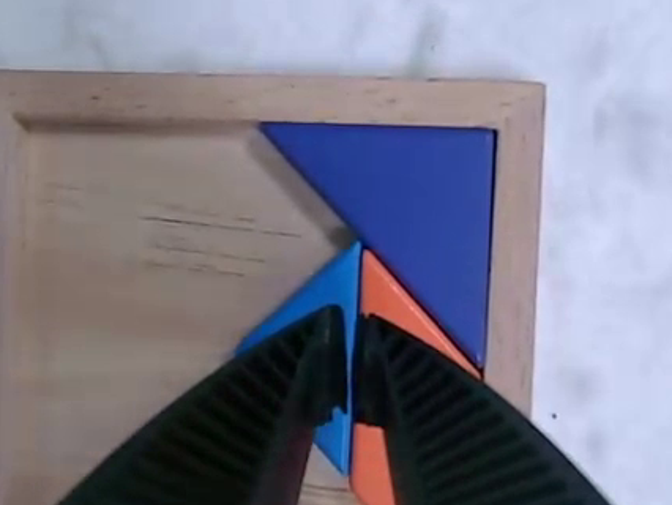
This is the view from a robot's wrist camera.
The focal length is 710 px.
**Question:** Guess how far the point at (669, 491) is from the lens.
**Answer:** It's about 0.147 m away.

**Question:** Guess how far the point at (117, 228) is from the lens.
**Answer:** It's about 0.156 m away.

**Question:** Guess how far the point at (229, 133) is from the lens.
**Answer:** It's about 0.151 m away.

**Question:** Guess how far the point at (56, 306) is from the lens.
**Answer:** It's about 0.158 m away.

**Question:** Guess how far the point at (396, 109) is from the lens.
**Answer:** It's about 0.142 m away.

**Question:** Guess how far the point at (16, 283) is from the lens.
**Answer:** It's about 0.159 m away.

